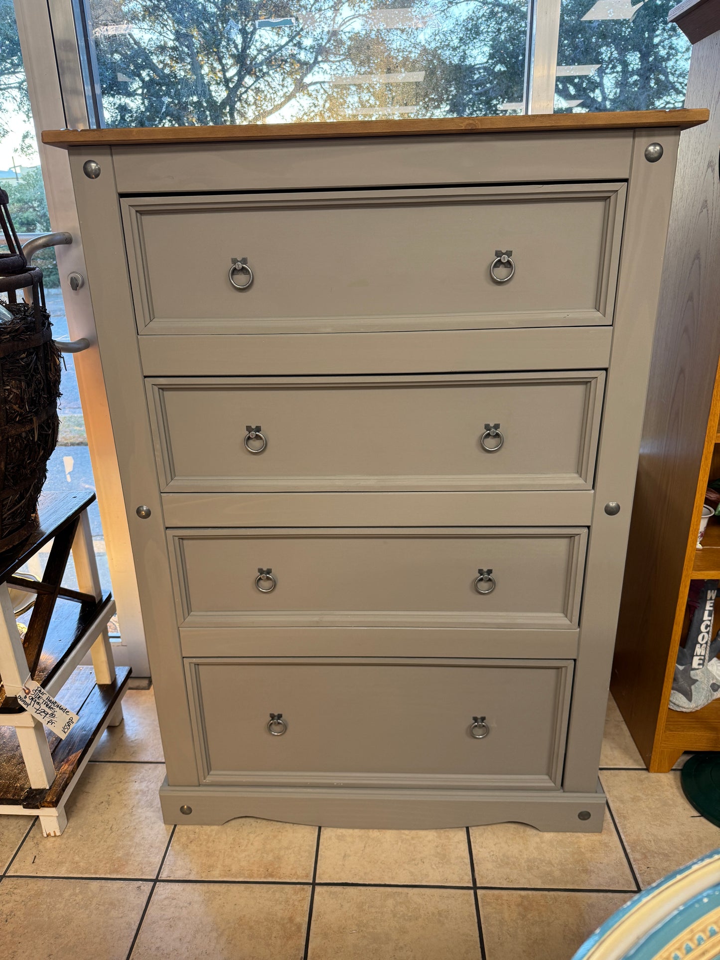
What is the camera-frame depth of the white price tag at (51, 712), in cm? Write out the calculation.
Opposite edges: (21, 688), (71, 728)
True size across the line of sight ≈ 12.8 cm
Apparent size = sqrt((71 - 21)^2 + (728 - 688)^2) = 64 px
Focal length ≈ 660 px
Distance from the camera = focal length * true size / apparent size = 660 * 12.8 / 64 = 132.0 cm
